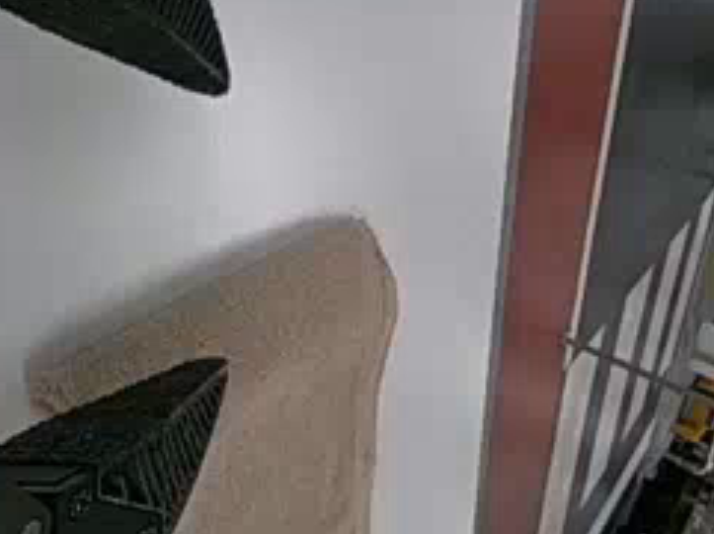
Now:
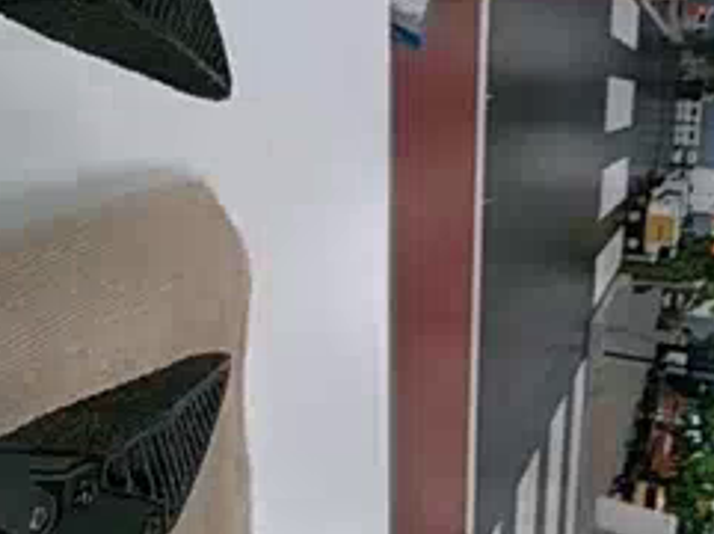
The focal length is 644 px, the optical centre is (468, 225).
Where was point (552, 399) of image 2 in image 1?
[675, 221]
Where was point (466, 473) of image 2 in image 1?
[577, 275]
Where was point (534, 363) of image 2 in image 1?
[663, 181]
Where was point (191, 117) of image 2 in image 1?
out of view
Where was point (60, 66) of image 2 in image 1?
out of view
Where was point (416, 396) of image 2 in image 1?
[537, 191]
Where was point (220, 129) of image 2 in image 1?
out of view
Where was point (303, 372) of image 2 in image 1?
[405, 31]
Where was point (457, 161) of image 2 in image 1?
out of view
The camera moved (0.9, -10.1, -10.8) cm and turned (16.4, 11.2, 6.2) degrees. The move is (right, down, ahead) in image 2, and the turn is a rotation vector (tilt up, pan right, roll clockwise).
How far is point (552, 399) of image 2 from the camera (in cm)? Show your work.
In image 1: (675, 221)
Lens distortion: small
Corrected for the turn = (675, 221) rotated by (-16.4, -11.2, -6.2) degrees = (555, 391)
Parallax in y = 391 - 399 = -8 px, too small to triangulate
Depth by eye ≈ 544.5 cm
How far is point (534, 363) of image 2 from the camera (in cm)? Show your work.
In image 1: (663, 181)
Lens distortion: small
Corrected for the turn = (663, 181) rotated by (-16.4, -11.2, -6.2) degrees = (538, 352)
Parallax in y = 352 - 363 = -11 px
Pixels from centre = 352 - 225 = 127 px
Depth = (focal length × move down - pixels from centre × move ahead) / parallax = (644 × (-10.1) - 127 × (-10.8)) / (-11) = (-6504.4 - (-1371.6)) / (-11) = -5132.8 / (-11) = 466.6 cm
